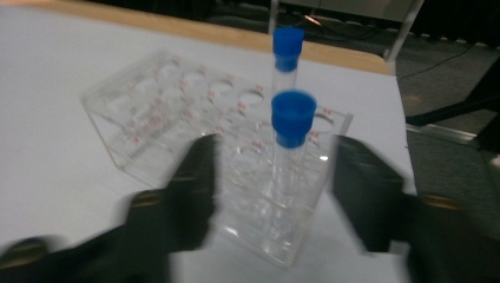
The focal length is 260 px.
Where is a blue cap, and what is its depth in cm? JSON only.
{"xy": [294, 103], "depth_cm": 9.4}
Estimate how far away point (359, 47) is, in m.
1.690
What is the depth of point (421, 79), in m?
1.468
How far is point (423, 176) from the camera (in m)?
1.009
